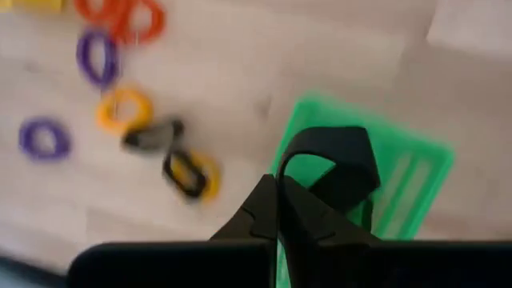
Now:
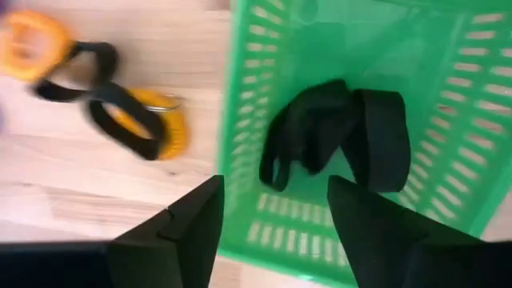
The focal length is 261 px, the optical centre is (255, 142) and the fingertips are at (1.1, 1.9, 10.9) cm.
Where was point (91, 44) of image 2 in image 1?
[168, 119]
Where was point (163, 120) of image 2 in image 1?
[206, 175]
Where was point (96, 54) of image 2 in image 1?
[171, 126]
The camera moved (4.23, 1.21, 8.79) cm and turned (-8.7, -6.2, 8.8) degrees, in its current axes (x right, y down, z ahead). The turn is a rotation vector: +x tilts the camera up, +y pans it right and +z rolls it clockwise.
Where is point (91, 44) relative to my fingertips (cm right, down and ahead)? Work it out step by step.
Same point in image 1: (168, 119)
Lens distortion: small
With the camera's turn undone = (168, 119) rotated by (8.7, 6.2, -8.8) degrees = (191, 91)
Shift in x = 191 − 91 = 100 px
Pixels from centre = 191 − 255 = -64 px
Depth = (focal length × move right − pixels from centre × move ahead) ÷ shift = (261 × 4.23 − (-64) × 8.79) ÷ 100 = (1104.03 − (-562.56)) ÷ 100 = 1666.59 ÷ 100 = 16.7 cm
Right of the camera ≈ -10.7 cm
Down from the camera ≈ -6.3 cm
Offset = (right, down, depth) − fingertips = (-10.7, -6.3, 16.7) − (1.1, 1.9, 10.9) = (-11.8, -8.2, 5.8) cm
Between the fingers? no
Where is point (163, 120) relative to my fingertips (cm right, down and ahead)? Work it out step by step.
Same point in image 1: (206, 175)
Lens distortion: small
With the camera's turn undone = (206, 175) rotated by (8.7, 6.2, -8.8) degrees = (237, 140)
Shift in x = 237 − 163 = 74 px
Pixels from centre = 237 − 255 = -18 px
Depth = (focal length × move right − pixels from centre × move ahead) ÷ shift = (261 × 4.23 − (-18) × 8.79) ÷ 74 = (1104.03 − (-158.22)) ÷ 74 = 1262.25 ÷ 74 = 17.1 cm
Right of the camera = (x − centre x) × depth ÷ focal length = (163 − 255) × 17.1 ÷ 261 = -6.0 cm
Down from the camera = (y − centre y) × depth ÷ focal length = (120 − 142) × 17.1 ÷ 261 = -1.4 cm
Offset = (right, down, depth) − fingertips = (-6.0, -1.4, 17.1) − (1.1, 1.9, 10.9) = (-7.1, -3.3, 6.2) cm
Between the fingers? no
